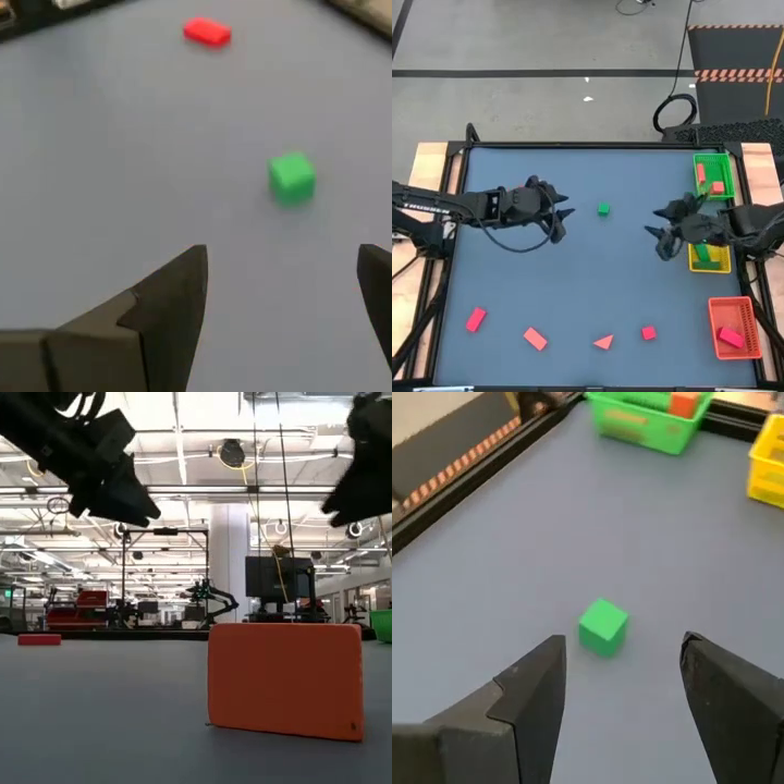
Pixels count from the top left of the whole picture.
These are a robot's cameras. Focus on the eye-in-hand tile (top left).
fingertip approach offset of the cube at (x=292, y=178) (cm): 18
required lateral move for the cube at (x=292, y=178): right
